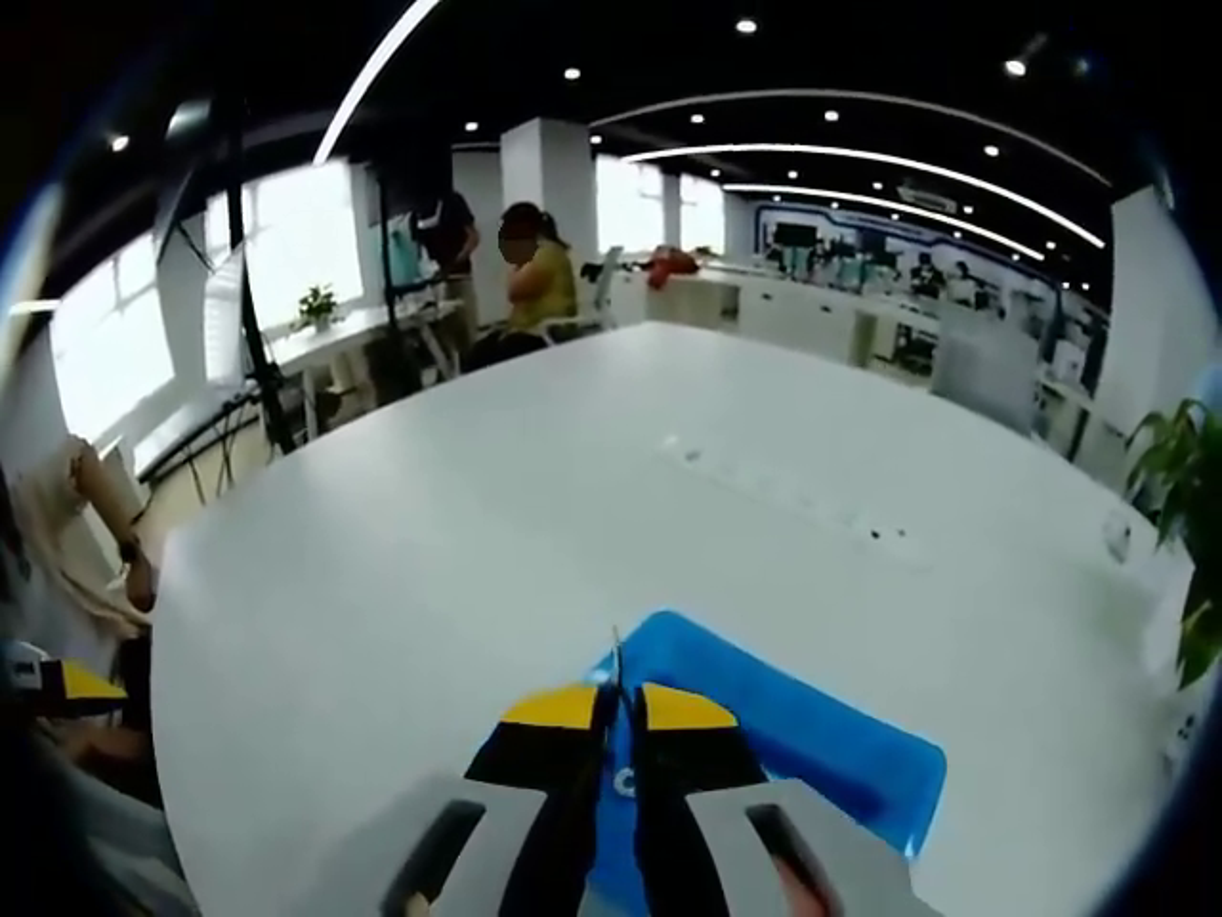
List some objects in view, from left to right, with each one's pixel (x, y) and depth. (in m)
- white desk: [302, 350]; 1.493 m
- green potted plant: [319, 306]; 2.051 m
- office chair: [552, 331]; 1.815 m
- red bag: [667, 260]; 2.693 m
- computer monitor: [787, 235]; 4.114 m
- white power strip: [799, 497]; 0.350 m
- blue plastic tray: [890, 780]; 0.121 m

